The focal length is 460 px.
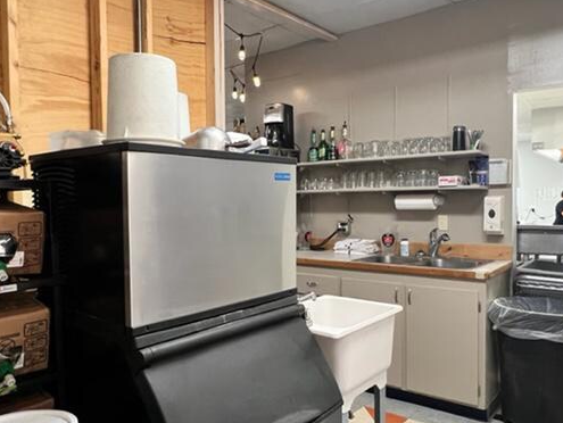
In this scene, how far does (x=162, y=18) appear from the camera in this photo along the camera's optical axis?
2.81 meters

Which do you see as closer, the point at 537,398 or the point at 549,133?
the point at 537,398

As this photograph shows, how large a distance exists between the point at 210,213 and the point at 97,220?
0.32 metres

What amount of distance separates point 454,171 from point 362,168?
786mm

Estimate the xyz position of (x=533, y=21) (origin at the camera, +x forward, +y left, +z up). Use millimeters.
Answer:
(3245, -1763, 1328)

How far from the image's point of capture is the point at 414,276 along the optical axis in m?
3.14

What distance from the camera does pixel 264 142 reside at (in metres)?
1.75

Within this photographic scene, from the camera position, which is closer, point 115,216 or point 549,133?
point 115,216

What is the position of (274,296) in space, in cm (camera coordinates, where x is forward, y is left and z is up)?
(163, 2, -30)

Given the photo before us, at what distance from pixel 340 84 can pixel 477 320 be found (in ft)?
7.77

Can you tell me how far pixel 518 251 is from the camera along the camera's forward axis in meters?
3.35

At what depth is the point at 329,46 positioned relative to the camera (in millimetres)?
4264

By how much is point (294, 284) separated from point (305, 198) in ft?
9.44

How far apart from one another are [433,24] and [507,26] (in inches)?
21.8

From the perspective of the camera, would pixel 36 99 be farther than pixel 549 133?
No

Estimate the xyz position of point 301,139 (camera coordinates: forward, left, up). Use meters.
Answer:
(4.50, -0.20, 0.70)

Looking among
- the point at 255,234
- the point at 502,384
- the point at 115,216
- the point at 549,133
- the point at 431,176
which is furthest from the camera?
the point at 549,133

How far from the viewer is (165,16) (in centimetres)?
283

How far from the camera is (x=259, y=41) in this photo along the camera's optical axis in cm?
434

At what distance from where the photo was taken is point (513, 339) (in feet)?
8.94

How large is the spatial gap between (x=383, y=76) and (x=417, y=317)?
2043mm

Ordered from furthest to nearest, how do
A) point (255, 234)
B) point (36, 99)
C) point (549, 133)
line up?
point (549, 133)
point (36, 99)
point (255, 234)

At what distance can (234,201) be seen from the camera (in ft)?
4.83
